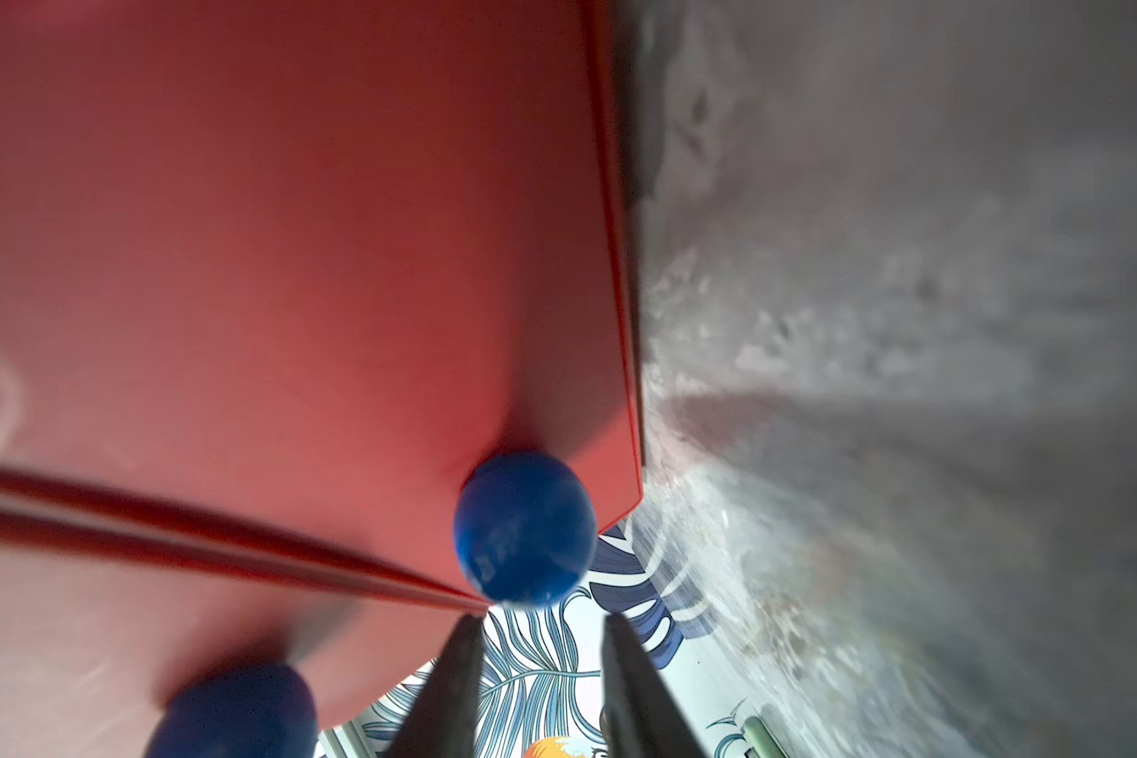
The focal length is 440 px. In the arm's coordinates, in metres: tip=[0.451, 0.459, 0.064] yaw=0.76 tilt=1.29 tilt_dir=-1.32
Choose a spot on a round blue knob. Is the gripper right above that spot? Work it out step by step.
Round blue knob: at (237, 733)
Going straight down, the gripper lands at: (743, 515)
Gap right in the picture: about -0.019 m
Gap up in the picture: about 0.014 m, ignoring height (the point only appears below the landing spot because of the viewpoint)
Picture right, in the arm's axes = (cos(yaw), sin(yaw)) = (cos(0.76), sin(0.76)) = (0.725, 0.689)
Picture up, in the arm's axes = (-sin(yaw), cos(yaw)) = (-0.689, 0.725)
Move = gap right * picture right + gap up * picture up = -0.019 * (0.725, 0.689) + 0.014 * (-0.689, 0.725) = (-0.023, -0.003) m
Target = tip + move = (0.451, 0.459) + (-0.023, -0.003) = (0.428, 0.456) m
Distance to move = sqrt((-0.023)^2 + (-0.003)^2) = 0.023 m
Lined up (within 0.02 m)? 0.023 >= 0.02, so no
